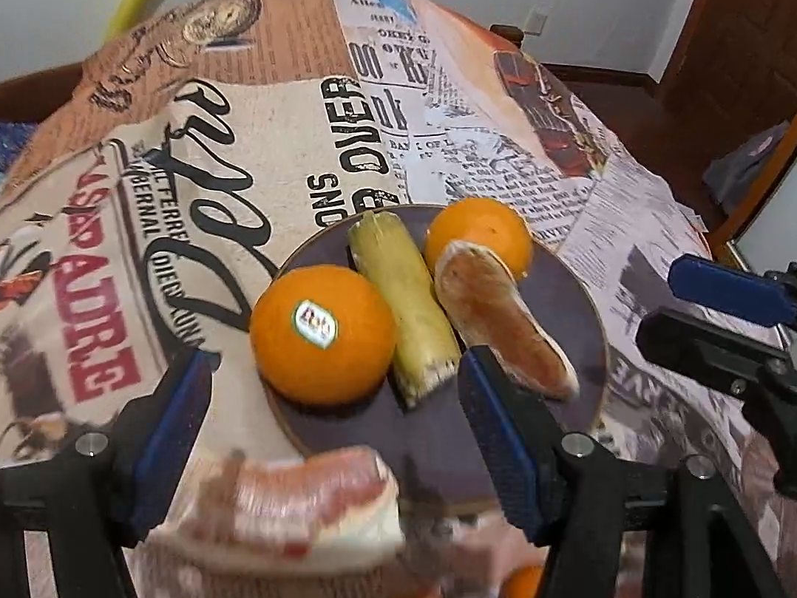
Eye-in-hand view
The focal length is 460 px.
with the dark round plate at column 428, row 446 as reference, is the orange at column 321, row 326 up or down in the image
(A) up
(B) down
(A)
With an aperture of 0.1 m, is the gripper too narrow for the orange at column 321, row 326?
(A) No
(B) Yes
(A)
